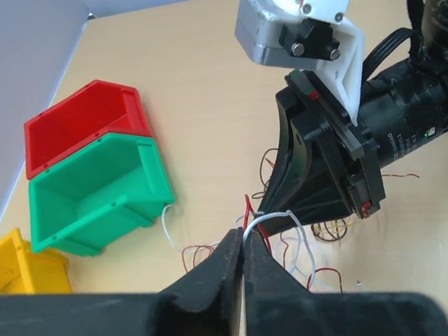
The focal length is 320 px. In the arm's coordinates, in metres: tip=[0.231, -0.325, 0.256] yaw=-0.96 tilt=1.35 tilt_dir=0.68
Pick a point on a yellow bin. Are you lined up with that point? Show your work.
Yellow bin: pixel (30, 279)
Spot straight below the gripper: (318, 305)
Offset right in the image: about -0.335 m
Offset up in the image: about 0.034 m
Image right, in the arm's axes = (cos(yaw), sin(yaw)) = (cos(-0.96), sin(-0.96)) = (0.574, -0.819)
Image up, in the arm's axes = (-sin(yaw), cos(yaw)) = (0.819, 0.574)
Move = offset right * image right + offset up * image up = -0.335 * (0.574, -0.819) + 0.034 * (0.819, 0.574) = (-0.164, 0.294) m
Goal = tip + move = (0.231, -0.325) + (-0.164, 0.294) = (0.067, -0.031) m
Length of the move = sqrt((-0.164)^2 + 0.294^2) = 0.337 m
Lined up (within 0.02 m)? 0.337 >= 0.02, so no
